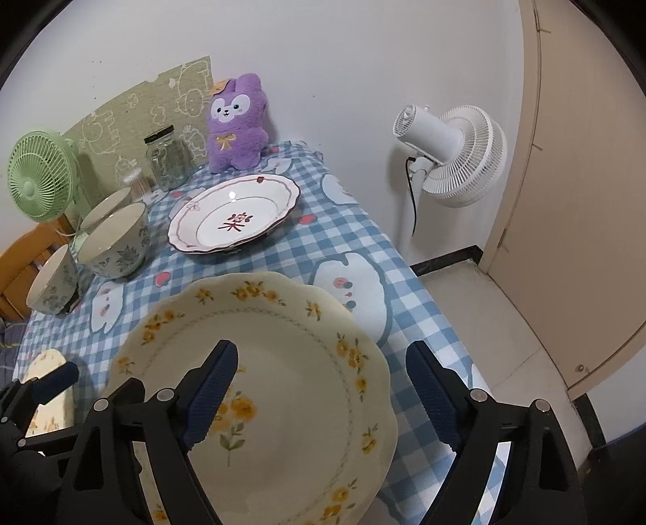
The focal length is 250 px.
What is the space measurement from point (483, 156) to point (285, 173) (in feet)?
1.355

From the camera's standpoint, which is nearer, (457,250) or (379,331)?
(379,331)

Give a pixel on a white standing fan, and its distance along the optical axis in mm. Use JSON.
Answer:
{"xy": [456, 158], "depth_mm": 473}

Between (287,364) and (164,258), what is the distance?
0.237 meters

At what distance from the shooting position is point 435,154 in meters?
0.488

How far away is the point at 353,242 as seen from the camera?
262 mm

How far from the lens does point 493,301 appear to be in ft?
3.312

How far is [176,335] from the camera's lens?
7.19 inches

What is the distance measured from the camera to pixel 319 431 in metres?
0.132

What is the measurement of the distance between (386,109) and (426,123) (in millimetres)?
187

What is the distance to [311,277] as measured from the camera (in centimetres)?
23.2

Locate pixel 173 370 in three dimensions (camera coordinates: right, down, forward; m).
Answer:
(-0.120, 0.075, 0.167)

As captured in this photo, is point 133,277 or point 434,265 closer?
point 133,277

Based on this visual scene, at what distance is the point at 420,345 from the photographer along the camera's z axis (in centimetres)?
10.4

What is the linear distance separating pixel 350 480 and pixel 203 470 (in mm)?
99

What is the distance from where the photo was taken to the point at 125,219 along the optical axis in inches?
11.01

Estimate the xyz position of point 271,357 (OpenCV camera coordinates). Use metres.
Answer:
(-0.036, 0.058, 0.173)

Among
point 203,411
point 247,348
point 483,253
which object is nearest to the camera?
point 203,411
